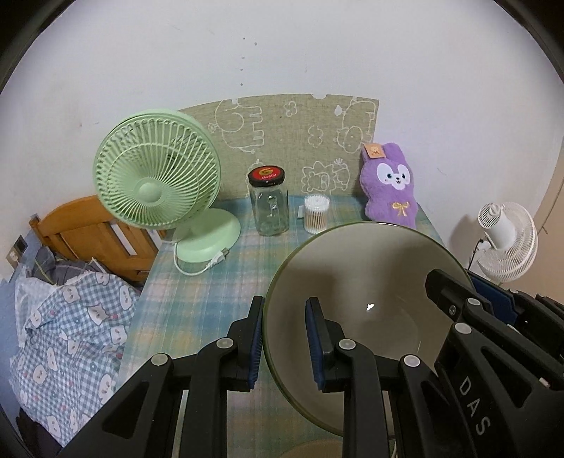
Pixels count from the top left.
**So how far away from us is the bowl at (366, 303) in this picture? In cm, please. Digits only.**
15

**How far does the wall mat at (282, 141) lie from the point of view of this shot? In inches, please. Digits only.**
18

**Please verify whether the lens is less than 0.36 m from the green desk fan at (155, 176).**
Yes.

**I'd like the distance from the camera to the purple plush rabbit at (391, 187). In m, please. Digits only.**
0.42

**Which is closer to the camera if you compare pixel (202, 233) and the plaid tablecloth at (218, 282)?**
plaid tablecloth at (218, 282)

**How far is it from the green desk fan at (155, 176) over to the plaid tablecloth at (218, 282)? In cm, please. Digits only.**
23

